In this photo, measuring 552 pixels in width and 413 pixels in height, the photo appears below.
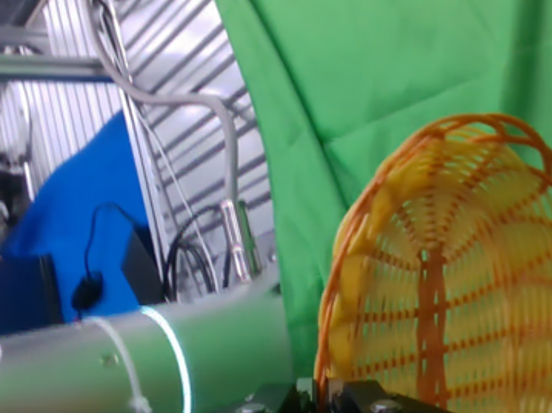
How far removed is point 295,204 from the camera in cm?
66.3

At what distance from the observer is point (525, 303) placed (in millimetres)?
252

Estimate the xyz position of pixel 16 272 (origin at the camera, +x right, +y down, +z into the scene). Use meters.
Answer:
(-0.499, 0.127, 1.392)

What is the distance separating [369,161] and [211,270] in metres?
0.30

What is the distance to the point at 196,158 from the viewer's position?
84.9 cm

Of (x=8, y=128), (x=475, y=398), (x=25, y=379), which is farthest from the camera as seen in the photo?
(x=8, y=128)

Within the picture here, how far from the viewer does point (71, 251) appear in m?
1.35

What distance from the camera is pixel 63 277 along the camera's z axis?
1.39 m

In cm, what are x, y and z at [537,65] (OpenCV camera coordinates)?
(18.1, -9.8, 46.9)

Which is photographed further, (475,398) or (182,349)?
(182,349)

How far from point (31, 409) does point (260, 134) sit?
34.3cm

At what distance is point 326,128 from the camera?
648 millimetres

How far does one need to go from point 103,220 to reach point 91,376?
721mm

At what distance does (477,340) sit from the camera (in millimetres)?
251

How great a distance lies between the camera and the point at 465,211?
9.81 inches

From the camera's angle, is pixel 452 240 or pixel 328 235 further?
pixel 328 235

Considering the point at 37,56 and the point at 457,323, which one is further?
the point at 37,56

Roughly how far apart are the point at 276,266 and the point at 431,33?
0.27m

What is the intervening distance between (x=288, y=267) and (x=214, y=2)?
0.32 meters

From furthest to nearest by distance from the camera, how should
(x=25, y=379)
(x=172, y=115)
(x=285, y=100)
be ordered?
(x=172, y=115) → (x=285, y=100) → (x=25, y=379)

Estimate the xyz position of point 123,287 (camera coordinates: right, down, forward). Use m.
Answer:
(-0.253, 0.136, 1.187)

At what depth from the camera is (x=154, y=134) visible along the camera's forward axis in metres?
0.92

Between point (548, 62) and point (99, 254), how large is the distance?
951mm
